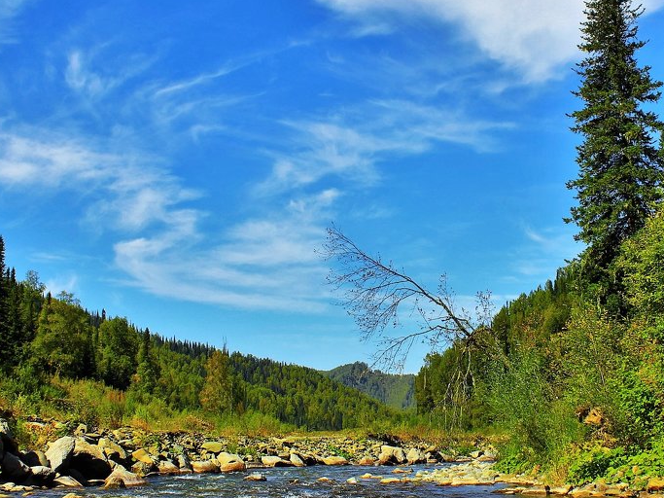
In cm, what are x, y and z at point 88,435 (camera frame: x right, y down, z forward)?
(-912, 702, 2865)

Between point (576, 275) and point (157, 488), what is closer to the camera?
point (157, 488)

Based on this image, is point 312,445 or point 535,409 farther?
point 312,445

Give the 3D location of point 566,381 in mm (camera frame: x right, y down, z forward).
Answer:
(6510, 3670, 19635)

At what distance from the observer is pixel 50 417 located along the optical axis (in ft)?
103

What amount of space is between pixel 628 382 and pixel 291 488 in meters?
9.47

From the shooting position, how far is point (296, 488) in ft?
66.5

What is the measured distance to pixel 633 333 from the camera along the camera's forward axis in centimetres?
1905

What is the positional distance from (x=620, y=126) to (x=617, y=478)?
1710 cm

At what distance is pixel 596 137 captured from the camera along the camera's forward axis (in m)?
28.5

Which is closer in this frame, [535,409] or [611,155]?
[535,409]

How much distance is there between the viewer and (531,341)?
67.9 ft

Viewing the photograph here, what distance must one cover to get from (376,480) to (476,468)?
11.6 feet

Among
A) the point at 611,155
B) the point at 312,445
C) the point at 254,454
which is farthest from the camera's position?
the point at 312,445

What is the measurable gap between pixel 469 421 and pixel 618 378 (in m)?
6.11

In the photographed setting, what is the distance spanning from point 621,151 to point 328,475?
55.4 ft

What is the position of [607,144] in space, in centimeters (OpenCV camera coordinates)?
(1112, -421, 2802)

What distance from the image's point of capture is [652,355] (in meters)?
16.7

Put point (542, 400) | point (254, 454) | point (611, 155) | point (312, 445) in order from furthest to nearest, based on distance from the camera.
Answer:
point (312, 445), point (254, 454), point (611, 155), point (542, 400)

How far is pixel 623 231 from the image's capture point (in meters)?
28.1

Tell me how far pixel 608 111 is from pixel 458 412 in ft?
49.8

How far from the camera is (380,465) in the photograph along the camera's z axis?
3785cm

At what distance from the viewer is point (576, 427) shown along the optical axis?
18086mm
